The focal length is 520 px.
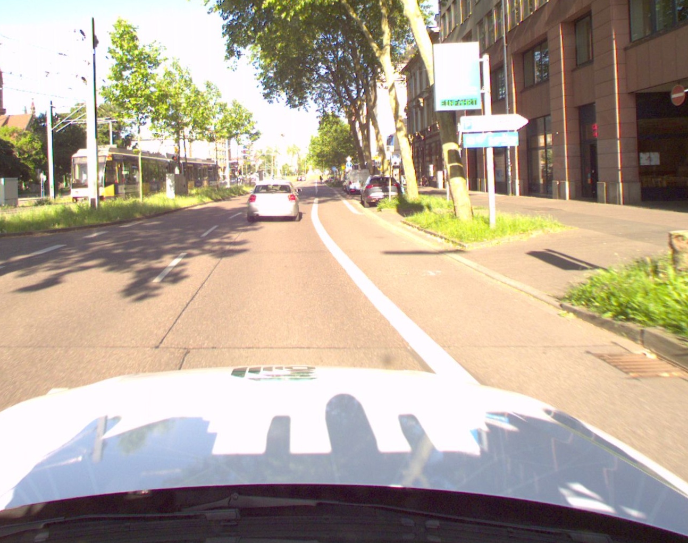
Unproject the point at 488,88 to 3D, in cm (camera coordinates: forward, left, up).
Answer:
(3260, -894, 1138)

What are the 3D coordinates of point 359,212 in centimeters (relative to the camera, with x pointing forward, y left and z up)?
(2170, -50, 244)

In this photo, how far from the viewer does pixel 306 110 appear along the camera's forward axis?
4799cm

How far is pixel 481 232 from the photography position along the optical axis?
1148 centimetres

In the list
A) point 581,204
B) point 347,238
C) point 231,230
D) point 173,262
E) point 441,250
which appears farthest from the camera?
point 581,204

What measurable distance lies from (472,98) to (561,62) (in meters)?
14.8

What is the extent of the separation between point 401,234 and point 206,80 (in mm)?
30236

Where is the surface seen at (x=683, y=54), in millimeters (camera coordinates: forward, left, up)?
(15566, -9628, 6221)

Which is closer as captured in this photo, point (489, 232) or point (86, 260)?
point (86, 260)

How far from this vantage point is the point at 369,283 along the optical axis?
7.61 meters

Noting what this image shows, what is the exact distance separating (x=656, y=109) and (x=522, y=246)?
1186cm

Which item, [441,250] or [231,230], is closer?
[441,250]

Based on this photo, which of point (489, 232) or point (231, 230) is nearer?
point (489, 232)

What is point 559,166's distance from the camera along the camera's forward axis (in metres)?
23.3

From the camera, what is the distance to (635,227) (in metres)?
12.7

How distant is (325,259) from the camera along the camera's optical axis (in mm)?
9595

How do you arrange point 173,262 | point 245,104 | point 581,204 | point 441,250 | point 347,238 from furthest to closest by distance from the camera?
point 245,104 → point 581,204 → point 347,238 → point 441,250 → point 173,262

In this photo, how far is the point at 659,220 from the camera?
45.8 feet

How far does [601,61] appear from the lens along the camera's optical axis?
19.0 meters

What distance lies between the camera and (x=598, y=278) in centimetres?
614

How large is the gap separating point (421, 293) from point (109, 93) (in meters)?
19.5

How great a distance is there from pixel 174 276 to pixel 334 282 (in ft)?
7.96

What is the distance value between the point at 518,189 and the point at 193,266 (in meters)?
23.2
